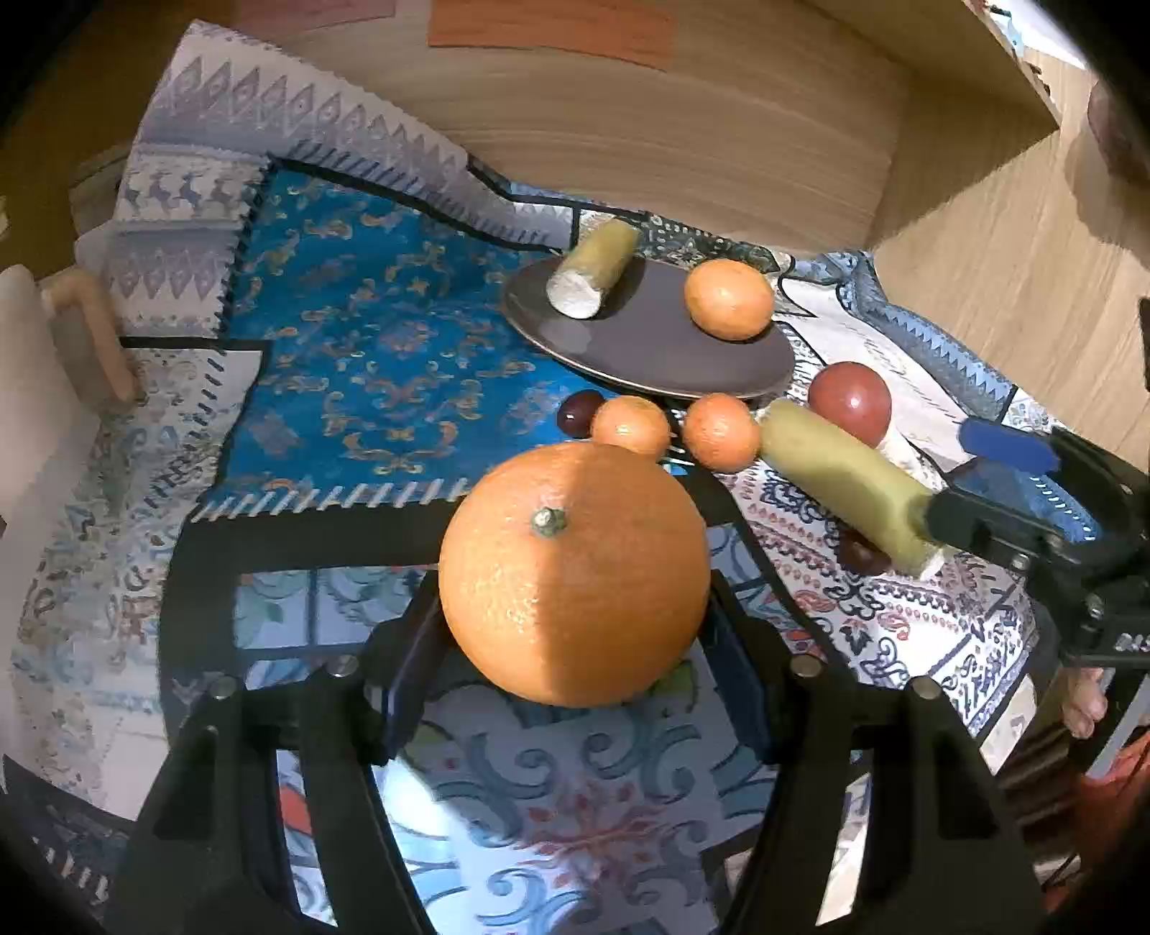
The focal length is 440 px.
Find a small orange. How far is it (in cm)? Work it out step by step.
Location: (632, 423)
Endpoints: (595, 412), (670, 434)
Span in pixels = sqrt((670 - 595)^2 + (434 - 412)^2) = 78 px
Real span ≈ 3.3 cm
Distance = focal length * real span / span in pixels = 440 * 3.3 / 78 = 18.6 cm
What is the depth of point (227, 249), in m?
0.167
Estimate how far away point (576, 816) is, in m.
0.088
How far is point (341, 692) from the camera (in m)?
0.062
